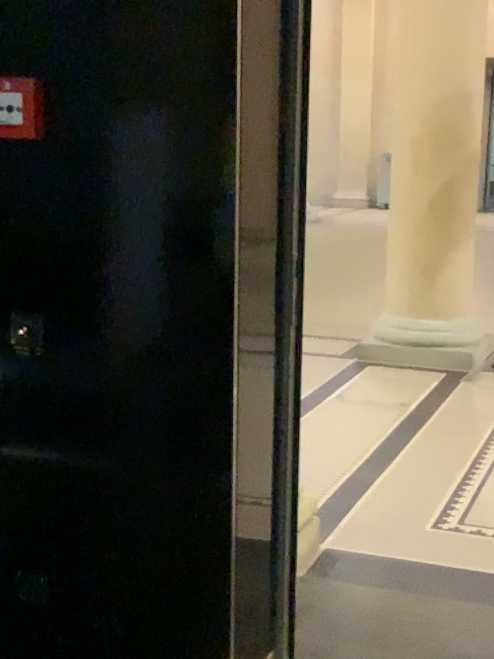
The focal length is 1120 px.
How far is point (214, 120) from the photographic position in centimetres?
238

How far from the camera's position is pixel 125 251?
2.52 meters

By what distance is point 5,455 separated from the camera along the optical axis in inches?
107

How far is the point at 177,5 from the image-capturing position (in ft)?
7.77

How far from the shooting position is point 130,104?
2439 mm

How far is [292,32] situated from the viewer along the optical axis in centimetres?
262

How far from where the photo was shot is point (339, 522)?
4.04m

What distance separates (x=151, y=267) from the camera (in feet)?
8.24
